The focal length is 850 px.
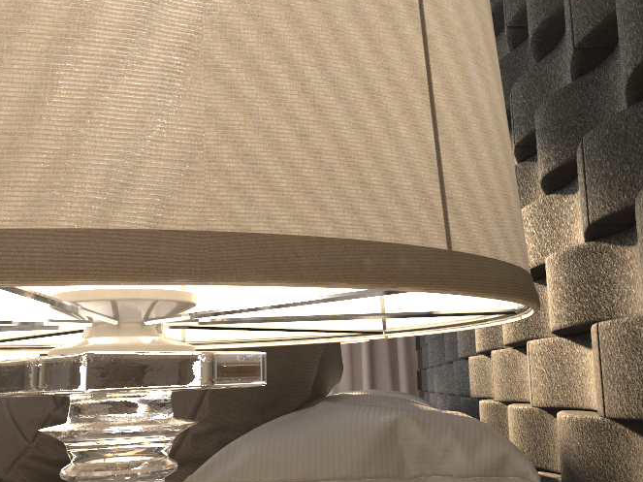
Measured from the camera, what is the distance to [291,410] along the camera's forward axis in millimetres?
1568

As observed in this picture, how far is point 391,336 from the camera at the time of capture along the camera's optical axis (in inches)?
25.8

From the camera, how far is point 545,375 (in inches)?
46.6

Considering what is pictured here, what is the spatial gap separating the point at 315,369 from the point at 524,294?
1.32 metres

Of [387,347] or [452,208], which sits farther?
[387,347]

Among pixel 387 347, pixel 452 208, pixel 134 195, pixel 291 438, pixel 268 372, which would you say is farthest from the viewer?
pixel 387 347

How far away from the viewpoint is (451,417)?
1226 millimetres

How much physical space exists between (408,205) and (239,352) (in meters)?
0.19

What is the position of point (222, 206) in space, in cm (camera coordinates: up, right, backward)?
(1, -3, -29)

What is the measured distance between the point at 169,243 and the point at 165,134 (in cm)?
4

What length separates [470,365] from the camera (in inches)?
79.4

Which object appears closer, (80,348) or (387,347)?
(80,348)

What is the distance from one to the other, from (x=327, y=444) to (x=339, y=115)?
36.1 inches

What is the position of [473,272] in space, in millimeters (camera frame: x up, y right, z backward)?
(-13, 63, -348)

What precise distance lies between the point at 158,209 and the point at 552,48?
99 centimetres

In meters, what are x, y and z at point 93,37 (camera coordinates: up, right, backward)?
(0.07, -0.08, -0.29)

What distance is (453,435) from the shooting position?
1.16 metres

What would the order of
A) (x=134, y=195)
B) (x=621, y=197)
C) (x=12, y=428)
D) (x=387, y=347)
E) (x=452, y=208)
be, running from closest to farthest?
(x=134, y=195)
(x=452, y=208)
(x=621, y=197)
(x=12, y=428)
(x=387, y=347)

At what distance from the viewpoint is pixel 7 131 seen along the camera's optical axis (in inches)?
11.1

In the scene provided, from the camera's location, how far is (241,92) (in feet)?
1.00

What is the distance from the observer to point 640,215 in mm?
702

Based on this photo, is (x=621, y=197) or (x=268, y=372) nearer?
(x=621, y=197)

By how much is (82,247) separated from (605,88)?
2.59 feet
